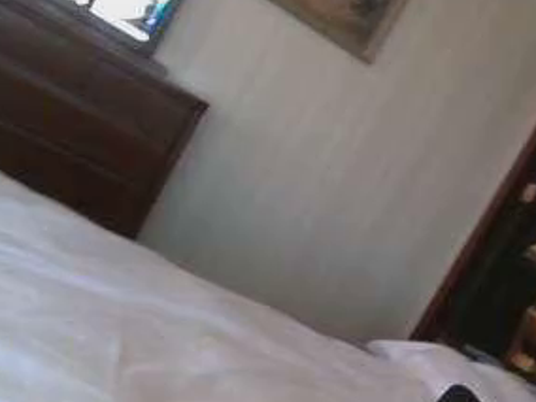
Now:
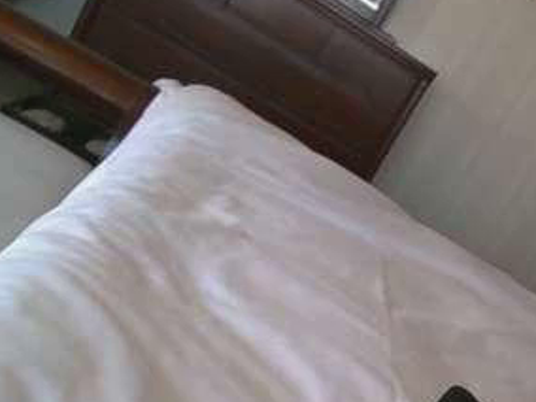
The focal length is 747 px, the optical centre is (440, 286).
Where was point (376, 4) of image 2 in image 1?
[145, 33]
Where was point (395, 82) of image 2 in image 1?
[167, 113]
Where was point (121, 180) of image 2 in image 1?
out of view
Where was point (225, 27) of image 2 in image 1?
out of view
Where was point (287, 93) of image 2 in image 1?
[54, 128]
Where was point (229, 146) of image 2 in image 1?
out of view
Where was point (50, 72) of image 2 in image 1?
out of view
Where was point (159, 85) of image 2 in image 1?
out of view
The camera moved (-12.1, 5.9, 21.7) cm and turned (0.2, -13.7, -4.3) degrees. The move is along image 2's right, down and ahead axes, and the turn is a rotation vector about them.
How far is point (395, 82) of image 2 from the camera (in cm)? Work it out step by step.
Same point in image 1: (167, 113)
Lens distortion: small
With the camera's turn undone = (167, 113) rotated by (-0.2, 13.7, 4.3) degrees = (369, 112)
Shift in y = 112 - 82 = 30 px
Pixels from centre = 112 - 286 = -174 px
Depth = (focal length * move down - pixels from centre * move ahead) / shift = (747 * 5.9 - (-174) * 21.7) / 30 = (4407.3 - (-3775.8)) / 30 = 8183.1 / 30 = 272.8 cm
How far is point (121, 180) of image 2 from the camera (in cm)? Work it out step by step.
Same point in image 1: out of view, so can't triangulate
Depth ~ 74.4 cm
